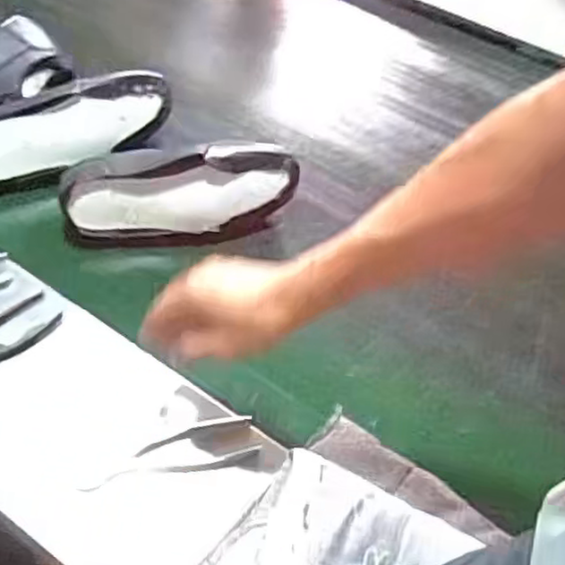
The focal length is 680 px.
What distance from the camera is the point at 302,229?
0.90 metres

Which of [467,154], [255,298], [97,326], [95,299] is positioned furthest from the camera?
[95,299]

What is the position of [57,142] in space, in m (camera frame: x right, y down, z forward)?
(-0.290, -0.176, 0.879)

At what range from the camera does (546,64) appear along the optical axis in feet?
3.81

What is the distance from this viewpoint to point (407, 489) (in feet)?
2.04

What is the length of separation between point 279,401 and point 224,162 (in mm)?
290

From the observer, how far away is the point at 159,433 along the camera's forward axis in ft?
2.14

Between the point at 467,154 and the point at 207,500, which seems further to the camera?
the point at 207,500

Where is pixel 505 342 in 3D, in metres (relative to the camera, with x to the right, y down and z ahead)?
(0.240, 0.073, 0.818)

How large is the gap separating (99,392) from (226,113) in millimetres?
518

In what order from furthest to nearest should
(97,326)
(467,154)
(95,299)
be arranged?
(95,299) > (97,326) > (467,154)

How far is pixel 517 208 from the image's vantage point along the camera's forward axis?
0.45 m

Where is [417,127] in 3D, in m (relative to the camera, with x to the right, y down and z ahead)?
(0.176, -0.204, 1.052)

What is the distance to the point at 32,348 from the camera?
0.69 metres

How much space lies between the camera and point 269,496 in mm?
595

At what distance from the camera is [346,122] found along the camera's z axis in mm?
1048

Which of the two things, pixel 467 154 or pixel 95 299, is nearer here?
pixel 467 154

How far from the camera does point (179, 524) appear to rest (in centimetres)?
61.0

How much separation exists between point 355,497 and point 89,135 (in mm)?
576

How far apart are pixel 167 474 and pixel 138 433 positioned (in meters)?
0.05

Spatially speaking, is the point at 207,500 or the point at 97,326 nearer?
the point at 207,500

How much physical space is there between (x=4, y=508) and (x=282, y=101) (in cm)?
71.4

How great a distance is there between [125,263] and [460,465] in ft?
1.51
